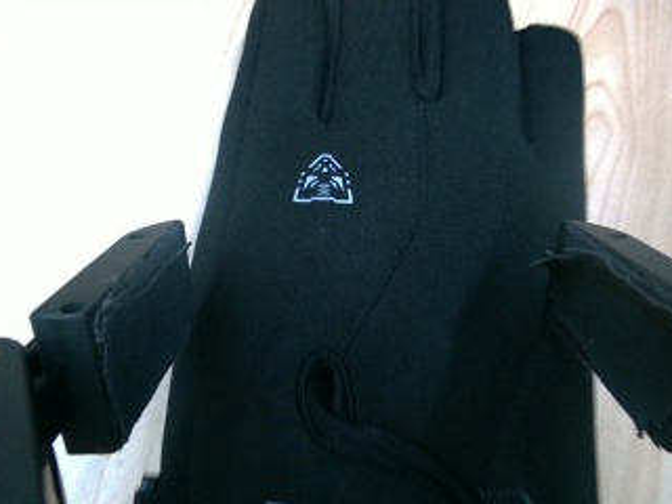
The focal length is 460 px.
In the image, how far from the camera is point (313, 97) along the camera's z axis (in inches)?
5.57

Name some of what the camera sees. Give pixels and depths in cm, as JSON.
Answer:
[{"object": "glove", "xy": [385, 211], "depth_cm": 12.7}]

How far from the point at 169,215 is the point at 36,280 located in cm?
4.1

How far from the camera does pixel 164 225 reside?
0.303ft

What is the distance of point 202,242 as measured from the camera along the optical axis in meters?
0.12

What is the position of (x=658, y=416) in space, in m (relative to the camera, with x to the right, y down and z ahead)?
(0.051, 0.026, 0.072)

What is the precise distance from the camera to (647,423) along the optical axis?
7.4 centimetres

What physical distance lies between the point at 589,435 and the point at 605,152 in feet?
0.32

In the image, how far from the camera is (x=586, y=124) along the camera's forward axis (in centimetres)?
16.1

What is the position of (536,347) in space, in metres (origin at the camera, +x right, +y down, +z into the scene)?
(0.051, 0.024, 0.116)

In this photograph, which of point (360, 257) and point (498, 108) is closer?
point (360, 257)

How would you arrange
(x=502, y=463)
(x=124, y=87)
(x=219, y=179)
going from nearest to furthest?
(x=502, y=463) → (x=219, y=179) → (x=124, y=87)

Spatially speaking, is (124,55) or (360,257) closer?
(360,257)

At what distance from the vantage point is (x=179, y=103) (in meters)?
0.15

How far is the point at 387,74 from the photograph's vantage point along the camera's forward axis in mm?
148

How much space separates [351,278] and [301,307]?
15 mm

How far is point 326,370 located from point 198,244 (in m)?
0.05

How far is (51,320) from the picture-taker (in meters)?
0.07
